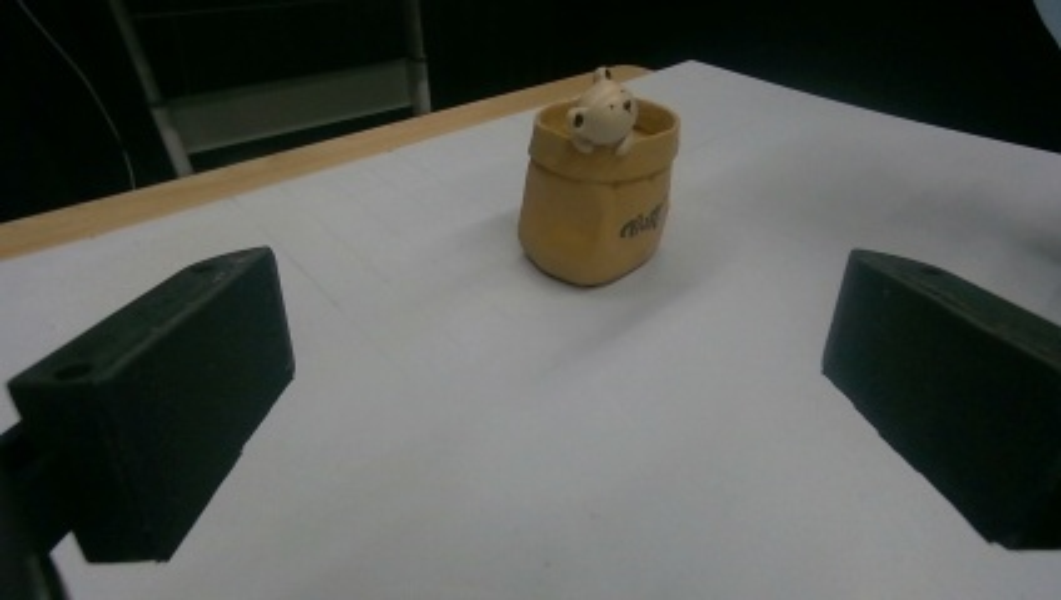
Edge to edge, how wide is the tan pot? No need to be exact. It measures about 0.07 m.
